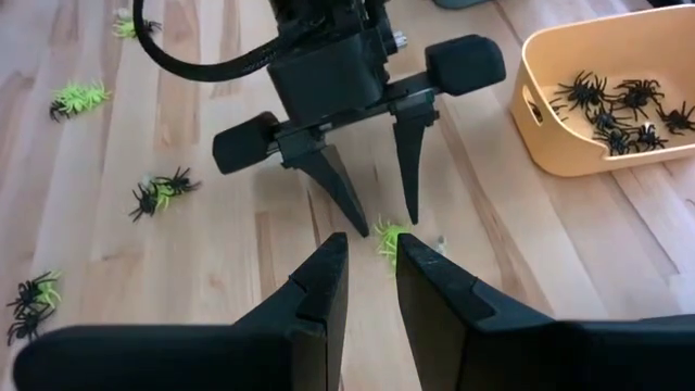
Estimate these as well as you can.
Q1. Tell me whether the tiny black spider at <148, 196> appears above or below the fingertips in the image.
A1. above

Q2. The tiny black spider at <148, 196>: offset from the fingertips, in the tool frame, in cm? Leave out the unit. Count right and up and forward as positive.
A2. (-17, -5, +17)

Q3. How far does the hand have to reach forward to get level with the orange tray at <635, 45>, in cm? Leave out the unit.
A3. 20

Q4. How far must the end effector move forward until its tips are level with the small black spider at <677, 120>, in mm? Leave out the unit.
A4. 180

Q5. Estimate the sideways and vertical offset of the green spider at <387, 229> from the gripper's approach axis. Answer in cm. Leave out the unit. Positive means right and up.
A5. (+2, -6)

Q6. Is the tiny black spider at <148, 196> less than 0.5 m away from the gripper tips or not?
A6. yes

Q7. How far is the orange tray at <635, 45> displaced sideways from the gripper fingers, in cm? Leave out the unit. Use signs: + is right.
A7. +22

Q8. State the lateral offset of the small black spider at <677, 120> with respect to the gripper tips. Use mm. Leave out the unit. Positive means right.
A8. +248

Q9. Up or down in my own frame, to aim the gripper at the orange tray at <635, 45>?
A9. up

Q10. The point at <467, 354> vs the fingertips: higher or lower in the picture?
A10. lower

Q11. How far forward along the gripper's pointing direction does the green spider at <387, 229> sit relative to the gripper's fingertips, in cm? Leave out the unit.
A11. 14

